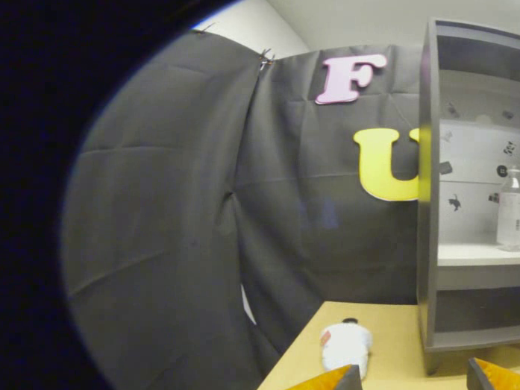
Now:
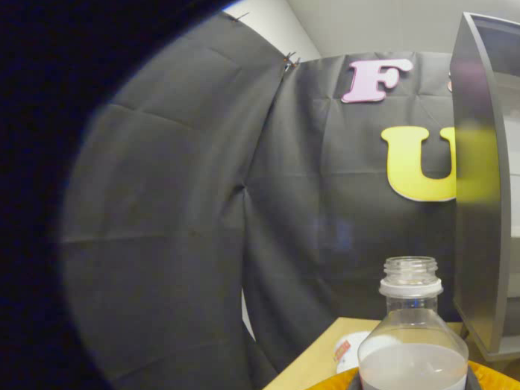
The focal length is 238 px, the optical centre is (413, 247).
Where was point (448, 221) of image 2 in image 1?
[414, 220]
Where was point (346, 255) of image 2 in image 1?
[327, 250]
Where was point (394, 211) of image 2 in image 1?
[367, 210]
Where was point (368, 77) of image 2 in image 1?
[342, 76]
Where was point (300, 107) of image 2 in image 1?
[276, 109]
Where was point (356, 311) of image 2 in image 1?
[340, 295]
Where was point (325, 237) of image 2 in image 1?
[308, 235]
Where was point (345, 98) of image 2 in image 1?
[319, 100]
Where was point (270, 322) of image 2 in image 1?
[268, 309]
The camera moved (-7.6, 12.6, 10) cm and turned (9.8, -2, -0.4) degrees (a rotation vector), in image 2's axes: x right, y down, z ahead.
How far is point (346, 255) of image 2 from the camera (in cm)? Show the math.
Same point in image 1: (327, 250)
Lens distortion: small
With the camera's turn undone = (327, 250) rotated by (-9.8, 2, 0.4) degrees = (335, 290)
Parallax in y = 290 - 255 = 35 px
Pixels from centre = 290 - 247 = 43 px
Depth = (focal length × move down - pixels from centre × move ahead) / parallax = (238 × 12.6 - 43 × 10) / 35 = (2998.8 - 430) / 35 = 2568.8 / 35 = 73.4 cm
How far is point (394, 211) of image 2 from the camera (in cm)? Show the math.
Same point in image 1: (367, 210)
Lens distortion: too large to triangulate
Depth by eye ≈ 73.9 cm
